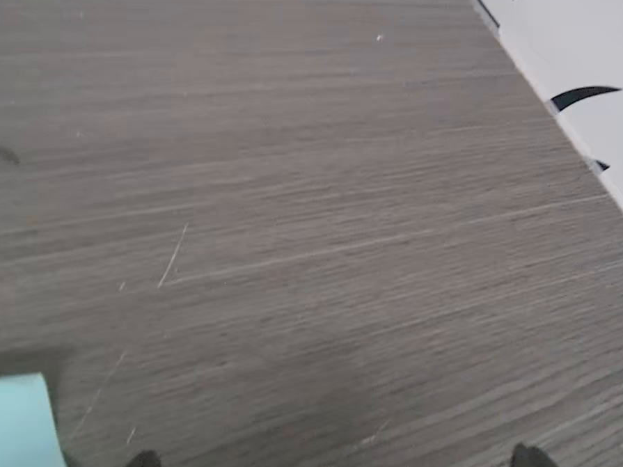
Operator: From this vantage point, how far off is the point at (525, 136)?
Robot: It's 11 inches away.
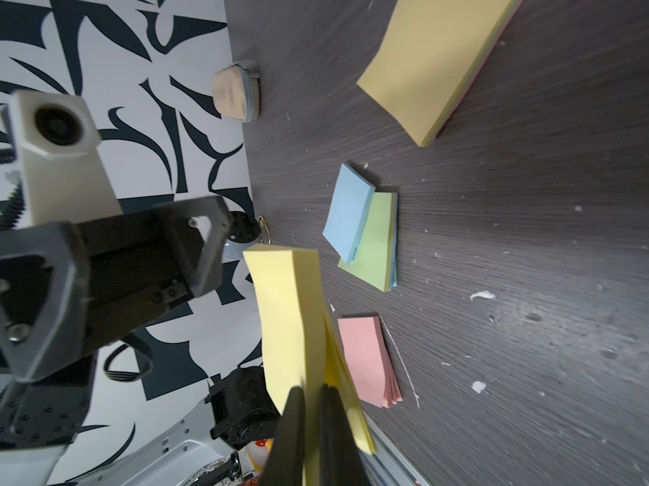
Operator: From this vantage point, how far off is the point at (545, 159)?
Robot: It's 5 inches away.
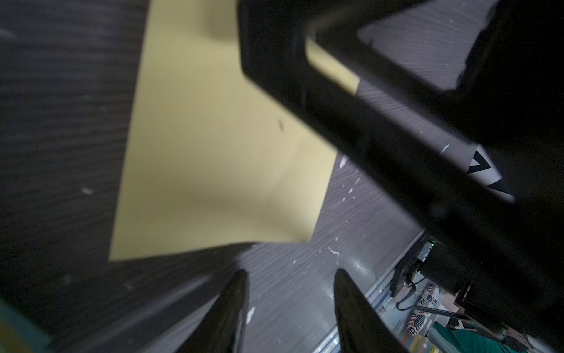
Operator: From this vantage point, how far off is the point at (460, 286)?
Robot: It's 12 inches away.
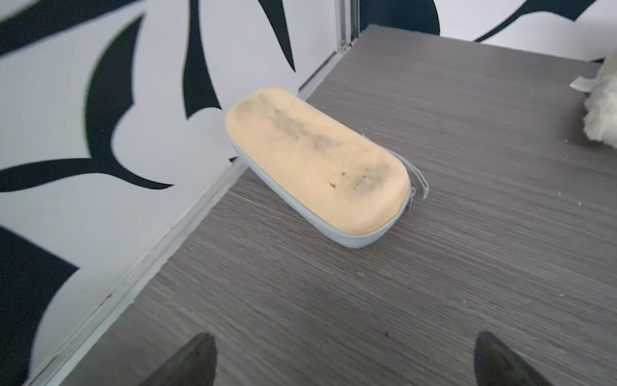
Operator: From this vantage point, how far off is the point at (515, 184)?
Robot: It's 8 inches away.
